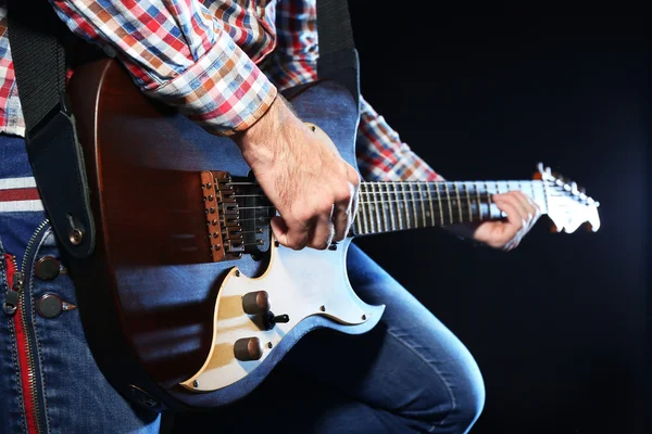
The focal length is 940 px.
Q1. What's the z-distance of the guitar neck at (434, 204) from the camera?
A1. 1.62 metres

